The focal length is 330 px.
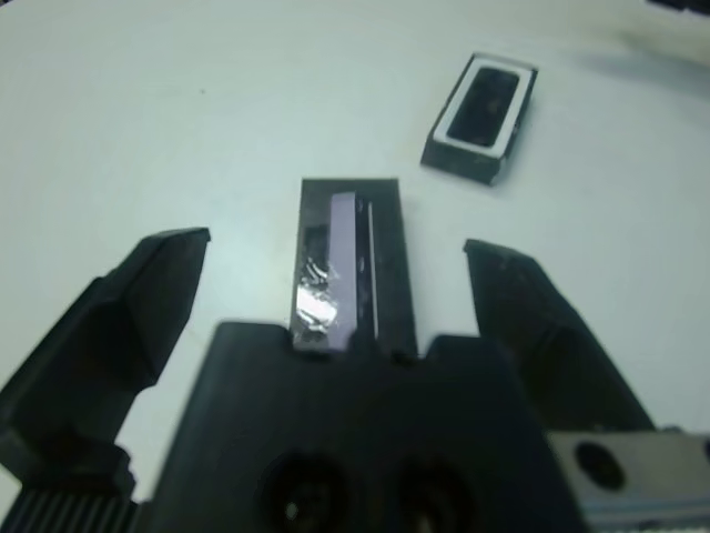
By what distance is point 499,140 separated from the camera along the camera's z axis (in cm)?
19.8

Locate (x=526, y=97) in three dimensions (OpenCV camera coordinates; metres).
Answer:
(0.129, -0.116, 0.221)

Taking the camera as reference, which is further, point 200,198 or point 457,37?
point 457,37

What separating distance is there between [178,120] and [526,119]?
0.257 metres

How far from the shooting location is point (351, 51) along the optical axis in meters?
0.285

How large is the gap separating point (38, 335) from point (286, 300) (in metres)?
0.125

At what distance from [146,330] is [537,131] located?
0.267m

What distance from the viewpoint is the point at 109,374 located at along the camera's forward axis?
0.070 meters

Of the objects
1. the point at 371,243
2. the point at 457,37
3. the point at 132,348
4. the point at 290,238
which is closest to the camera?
the point at 132,348

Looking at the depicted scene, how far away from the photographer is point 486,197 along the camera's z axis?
0.670 feet

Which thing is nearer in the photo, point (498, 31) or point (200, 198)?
point (200, 198)

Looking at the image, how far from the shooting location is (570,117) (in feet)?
0.781

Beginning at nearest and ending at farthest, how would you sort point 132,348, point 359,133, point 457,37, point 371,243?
point 132,348 < point 371,243 < point 359,133 < point 457,37

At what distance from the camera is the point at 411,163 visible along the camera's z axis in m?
0.219

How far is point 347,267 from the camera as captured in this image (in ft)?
0.496

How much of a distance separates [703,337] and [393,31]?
319mm

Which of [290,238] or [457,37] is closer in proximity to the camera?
[290,238]

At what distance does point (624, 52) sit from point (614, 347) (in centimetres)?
28.7

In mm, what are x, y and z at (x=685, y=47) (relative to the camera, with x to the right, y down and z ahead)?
(329, -208, 286)

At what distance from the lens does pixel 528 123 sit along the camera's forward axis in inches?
9.26

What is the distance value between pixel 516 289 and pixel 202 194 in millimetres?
188

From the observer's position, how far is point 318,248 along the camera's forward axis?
6.20 inches

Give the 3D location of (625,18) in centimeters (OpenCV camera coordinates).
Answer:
(29.0, -25.0, 31.2)
